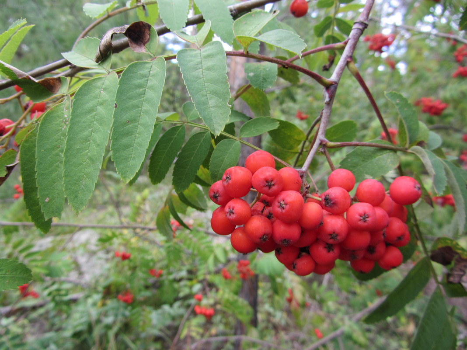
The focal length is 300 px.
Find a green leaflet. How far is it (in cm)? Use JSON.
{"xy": [88, 138], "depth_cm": 7.9}
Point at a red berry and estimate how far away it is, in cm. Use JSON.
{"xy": [405, 190], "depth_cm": 9.8}
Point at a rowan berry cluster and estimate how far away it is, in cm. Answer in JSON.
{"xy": [314, 218], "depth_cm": 8.4}
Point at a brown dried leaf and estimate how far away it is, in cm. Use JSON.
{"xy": [138, 36], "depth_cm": 9.1}
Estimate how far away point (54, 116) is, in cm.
8.8
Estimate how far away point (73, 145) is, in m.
0.078
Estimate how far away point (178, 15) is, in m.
0.100
